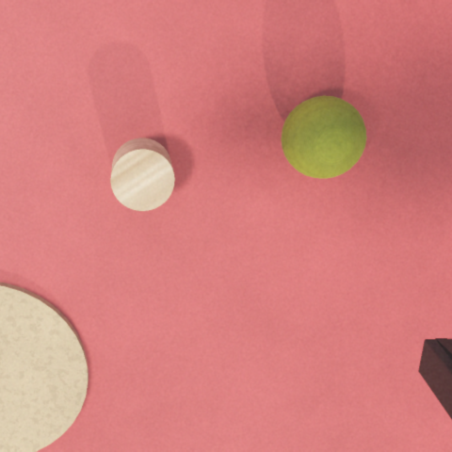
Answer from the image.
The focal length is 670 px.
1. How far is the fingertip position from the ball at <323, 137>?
15.0 centimeters.
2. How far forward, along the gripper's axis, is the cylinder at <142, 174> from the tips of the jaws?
14.5 centimeters.
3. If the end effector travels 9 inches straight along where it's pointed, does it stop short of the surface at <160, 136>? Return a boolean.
False
